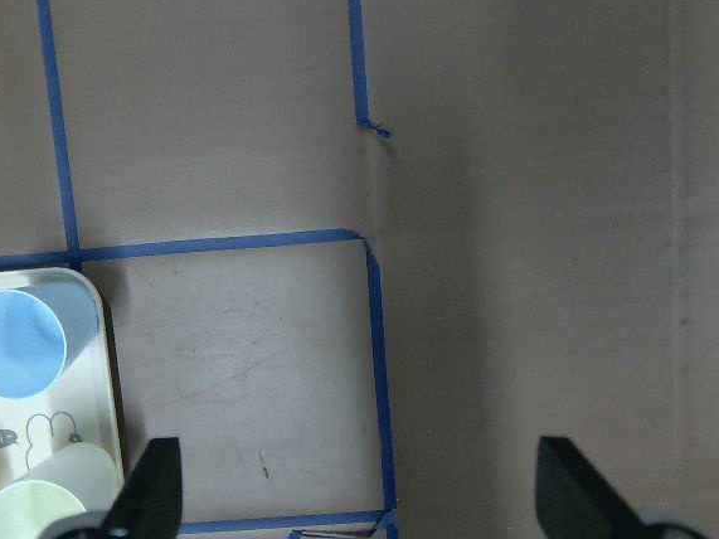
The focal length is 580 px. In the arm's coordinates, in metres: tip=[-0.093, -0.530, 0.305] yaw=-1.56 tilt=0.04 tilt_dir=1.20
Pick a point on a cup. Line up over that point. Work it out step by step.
Cup: at (18, 336)
Where the gripper would land: (348, 275)
Error right in the image ≈ -0.245 m
Error up in the image ≈ -0.037 m
Image right, in the arm's axes = (cos(yaw), sin(yaw)) = (cos(-1.56), sin(-1.56)) = (0.011, -1.000)
Image up, in the arm's axes = (-sin(yaw), cos(yaw)) = (1.000, 0.011)
Move = error right * image right + error up * image up = -0.245 * (0.011, -1.000) + (-0.037) * (1.000, 0.011) = (-0.040, 0.245) m
New position = tip + move = (-0.093, -0.530) + (-0.040, 0.245) = (-0.133, -0.285) m
Length of the move = sqrt((-0.040)^2 + 0.245^2) = 0.248 m
Lined up before moving (within 0.02 m)? 0.248 >= 0.02, so no
